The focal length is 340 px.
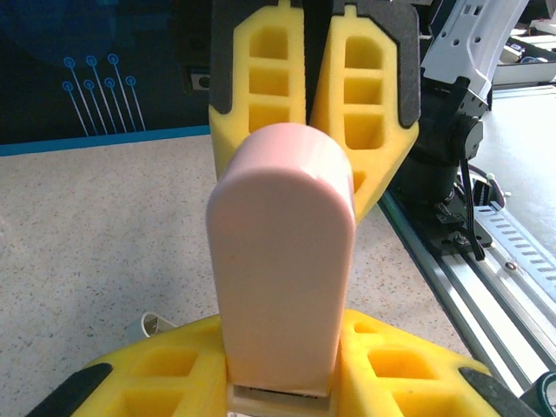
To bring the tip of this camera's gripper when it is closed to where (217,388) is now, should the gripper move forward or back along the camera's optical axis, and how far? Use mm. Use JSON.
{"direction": "back", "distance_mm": 30}

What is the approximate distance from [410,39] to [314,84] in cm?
4.4

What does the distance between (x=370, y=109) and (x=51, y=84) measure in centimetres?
68.3

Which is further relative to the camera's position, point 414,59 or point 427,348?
point 414,59

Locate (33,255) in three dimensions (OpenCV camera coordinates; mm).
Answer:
(-283, 55, 387)

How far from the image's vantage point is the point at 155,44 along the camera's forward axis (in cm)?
57.4

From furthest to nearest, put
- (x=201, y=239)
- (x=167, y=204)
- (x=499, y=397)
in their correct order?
(x=167, y=204) → (x=201, y=239) → (x=499, y=397)

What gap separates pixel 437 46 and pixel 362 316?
0.334 metres

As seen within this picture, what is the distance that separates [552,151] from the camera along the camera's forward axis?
0.520 m

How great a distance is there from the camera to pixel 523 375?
0.847ft

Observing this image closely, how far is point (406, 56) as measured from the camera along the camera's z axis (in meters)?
0.096

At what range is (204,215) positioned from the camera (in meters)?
0.434

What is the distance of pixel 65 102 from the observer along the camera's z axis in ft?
2.015

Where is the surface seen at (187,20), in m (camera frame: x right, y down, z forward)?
(-0.032, -0.067, 0.120)

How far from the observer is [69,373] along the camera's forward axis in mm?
276

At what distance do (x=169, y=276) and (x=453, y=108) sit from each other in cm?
33.0

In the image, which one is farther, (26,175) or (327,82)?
(26,175)

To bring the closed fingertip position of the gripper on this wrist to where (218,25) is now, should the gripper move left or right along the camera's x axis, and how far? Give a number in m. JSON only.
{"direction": "left", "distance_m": 0.018}

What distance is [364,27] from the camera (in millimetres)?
97

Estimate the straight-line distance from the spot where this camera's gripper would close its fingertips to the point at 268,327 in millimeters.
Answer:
42

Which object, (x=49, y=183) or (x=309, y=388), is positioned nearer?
(x=309, y=388)

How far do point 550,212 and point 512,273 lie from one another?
0.136m

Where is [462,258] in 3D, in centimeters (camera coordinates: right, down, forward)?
(19.5, 5.3, 35.5)

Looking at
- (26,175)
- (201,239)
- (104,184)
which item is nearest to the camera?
(201,239)

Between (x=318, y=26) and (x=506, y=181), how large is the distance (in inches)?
18.14

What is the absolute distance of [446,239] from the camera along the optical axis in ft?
1.201

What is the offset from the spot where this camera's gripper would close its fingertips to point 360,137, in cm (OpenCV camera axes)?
(2.3, -5.5, 0.5)
